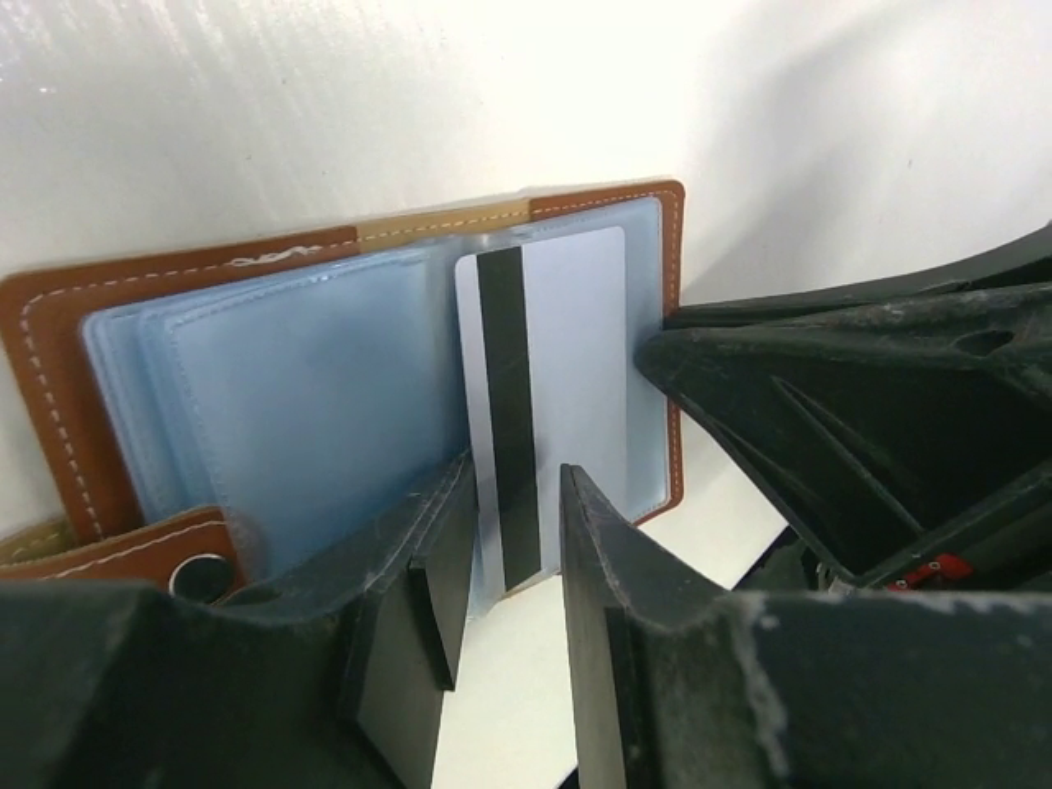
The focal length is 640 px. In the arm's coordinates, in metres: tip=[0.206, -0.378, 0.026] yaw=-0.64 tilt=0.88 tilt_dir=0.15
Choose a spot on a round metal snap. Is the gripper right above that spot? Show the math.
Round metal snap: pixel (203, 579)
Going straight down, the gripper lands at: (492, 463)
Offset right in the image: about -0.066 m
Offset up in the image: about -0.003 m
Image right, in the arm's axes = (cos(yaw), sin(yaw)) = (cos(-0.64), sin(-0.64)) = (0.802, -0.597)
Image up, in the arm's axes = (-sin(yaw), cos(yaw)) = (0.597, 0.802)
Move = offset right * image right + offset up * image up = -0.066 * (0.802, -0.597) + (-0.003) * (0.597, 0.802) = (-0.055, 0.037) m
New position = tip + move = (0.206, -0.378) + (-0.055, 0.037) = (0.151, -0.341) m
Length of the move = sqrt((-0.055)^2 + 0.037^2) = 0.066 m
Lined up (within 0.02 m)? 0.066 >= 0.02, so no
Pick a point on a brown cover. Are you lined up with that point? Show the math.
Brown cover: pixel (45, 303)
Going straight down, the gripper lands at: (492, 463)
Offset right in the image: about -0.080 m
Offset up in the image: about 0.047 m
Image right, in the arm's axes = (cos(yaw), sin(yaw)) = (cos(-0.64), sin(-0.64)) = (0.802, -0.597)
Image up, in the arm's axes = (-sin(yaw), cos(yaw)) = (0.597, 0.802)
Move = offset right * image right + offset up * image up = -0.080 * (0.802, -0.597) + 0.047 * (0.597, 0.802) = (-0.036, 0.085) m
New position = tip + move = (0.206, -0.378) + (-0.036, 0.085) = (0.170, -0.293) m
Length of the move = sqrt((-0.036)^2 + 0.085^2) = 0.092 m
Lined up (within 0.02 m)? 0.092 >= 0.02, so no
